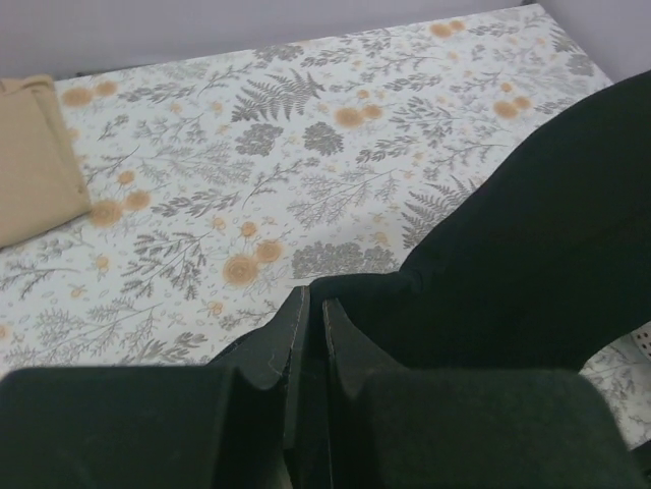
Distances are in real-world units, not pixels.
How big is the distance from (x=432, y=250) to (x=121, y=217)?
0.411m

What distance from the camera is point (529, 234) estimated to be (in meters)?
0.184

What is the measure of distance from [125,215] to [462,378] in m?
0.511

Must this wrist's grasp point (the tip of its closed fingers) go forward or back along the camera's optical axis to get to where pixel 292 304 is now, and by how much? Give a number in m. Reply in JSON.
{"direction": "back", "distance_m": 0.026}

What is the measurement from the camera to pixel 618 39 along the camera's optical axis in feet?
2.262

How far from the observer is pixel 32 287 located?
42.8 cm

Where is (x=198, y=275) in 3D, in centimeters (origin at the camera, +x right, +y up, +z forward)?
(-13.6, -3.1, 45.6)

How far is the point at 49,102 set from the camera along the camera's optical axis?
0.528 m

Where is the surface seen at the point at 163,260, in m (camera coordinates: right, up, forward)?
(-0.178, -0.014, 0.460)

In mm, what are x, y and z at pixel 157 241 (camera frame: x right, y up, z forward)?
(-189, 7, 469)

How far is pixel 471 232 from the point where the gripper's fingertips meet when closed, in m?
0.087

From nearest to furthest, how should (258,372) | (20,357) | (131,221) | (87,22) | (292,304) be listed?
(258,372)
(292,304)
(20,357)
(131,221)
(87,22)

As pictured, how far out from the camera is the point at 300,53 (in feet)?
2.112

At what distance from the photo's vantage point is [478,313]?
190 millimetres

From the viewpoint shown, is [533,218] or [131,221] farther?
[131,221]

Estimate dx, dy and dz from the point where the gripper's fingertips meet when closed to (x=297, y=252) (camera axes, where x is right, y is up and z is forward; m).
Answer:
(-0.023, 0.013, 0.333)

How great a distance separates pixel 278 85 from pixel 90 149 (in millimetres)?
280

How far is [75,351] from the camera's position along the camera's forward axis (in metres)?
0.405

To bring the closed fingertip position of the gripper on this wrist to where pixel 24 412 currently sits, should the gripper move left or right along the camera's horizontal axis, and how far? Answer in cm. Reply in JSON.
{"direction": "left", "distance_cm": 2.2}

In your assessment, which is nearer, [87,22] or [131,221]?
[131,221]

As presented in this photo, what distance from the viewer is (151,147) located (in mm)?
529

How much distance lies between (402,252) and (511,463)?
47.9 centimetres

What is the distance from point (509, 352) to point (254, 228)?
347 millimetres

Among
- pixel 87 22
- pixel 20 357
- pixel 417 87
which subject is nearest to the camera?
pixel 20 357

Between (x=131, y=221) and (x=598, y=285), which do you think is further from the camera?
(x=131, y=221)

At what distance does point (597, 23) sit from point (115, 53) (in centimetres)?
82.6

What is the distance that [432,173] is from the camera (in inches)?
22.07
